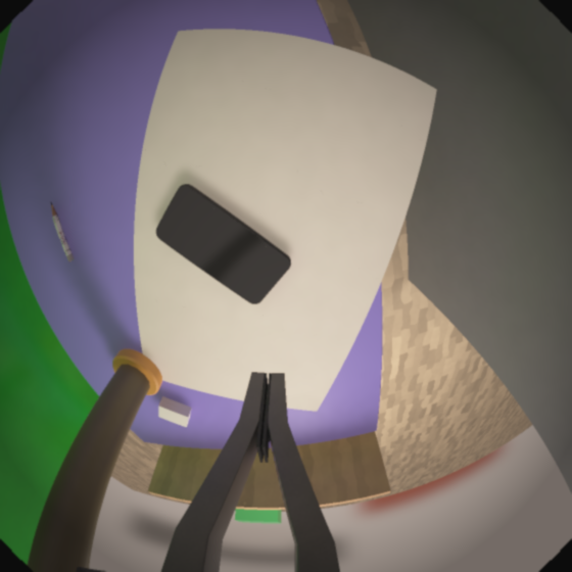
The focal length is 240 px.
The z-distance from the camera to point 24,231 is 22cm.
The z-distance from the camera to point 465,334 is 55cm.
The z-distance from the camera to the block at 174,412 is 34cm.
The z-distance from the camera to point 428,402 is 133cm.
